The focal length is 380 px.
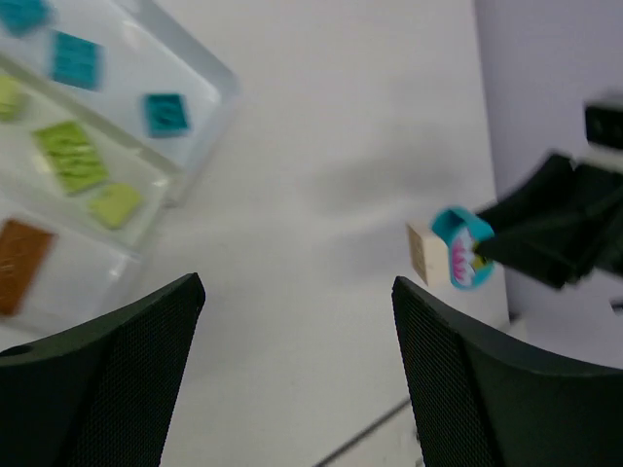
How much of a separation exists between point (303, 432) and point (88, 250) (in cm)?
30.7

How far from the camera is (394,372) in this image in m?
0.55

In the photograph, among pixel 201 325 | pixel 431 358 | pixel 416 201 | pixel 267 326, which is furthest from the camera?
pixel 416 201

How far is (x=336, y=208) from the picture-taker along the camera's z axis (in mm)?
486

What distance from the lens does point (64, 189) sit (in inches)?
11.52

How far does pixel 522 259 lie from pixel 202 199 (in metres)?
0.28

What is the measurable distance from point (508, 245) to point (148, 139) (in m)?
0.31

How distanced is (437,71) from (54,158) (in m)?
0.59

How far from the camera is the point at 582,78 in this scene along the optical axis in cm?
62.9

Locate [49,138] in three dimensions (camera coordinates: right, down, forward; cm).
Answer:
(-19.3, -7.2, 27.8)

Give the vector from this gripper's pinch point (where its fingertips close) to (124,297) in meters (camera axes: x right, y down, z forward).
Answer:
(-0.152, 0.034, 0.173)

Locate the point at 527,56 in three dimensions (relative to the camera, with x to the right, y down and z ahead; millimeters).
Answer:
(392, -324, 681)

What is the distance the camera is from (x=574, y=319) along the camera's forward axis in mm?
730

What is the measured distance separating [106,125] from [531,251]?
0.35 meters

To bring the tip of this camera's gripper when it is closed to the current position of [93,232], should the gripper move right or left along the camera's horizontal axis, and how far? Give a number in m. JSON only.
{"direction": "left", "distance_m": 0.169}

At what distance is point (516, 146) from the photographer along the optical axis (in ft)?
2.40

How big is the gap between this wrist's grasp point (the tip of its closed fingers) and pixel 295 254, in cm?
29.2

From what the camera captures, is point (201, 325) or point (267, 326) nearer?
point (201, 325)

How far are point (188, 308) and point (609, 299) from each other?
800mm

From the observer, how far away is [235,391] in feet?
1.27

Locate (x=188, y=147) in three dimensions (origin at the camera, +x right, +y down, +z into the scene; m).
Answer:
(-0.116, -0.085, 0.363)

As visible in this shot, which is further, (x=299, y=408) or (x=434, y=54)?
(x=434, y=54)

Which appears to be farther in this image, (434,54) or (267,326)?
(434,54)

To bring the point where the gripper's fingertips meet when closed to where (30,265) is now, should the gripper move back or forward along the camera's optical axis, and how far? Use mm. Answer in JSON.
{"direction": "forward", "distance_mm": 124}

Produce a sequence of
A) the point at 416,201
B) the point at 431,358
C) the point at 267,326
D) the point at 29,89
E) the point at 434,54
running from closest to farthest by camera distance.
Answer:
the point at 431,358 → the point at 29,89 → the point at 267,326 → the point at 416,201 → the point at 434,54

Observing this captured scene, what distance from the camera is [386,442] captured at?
1.723 ft

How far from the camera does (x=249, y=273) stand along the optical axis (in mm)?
402
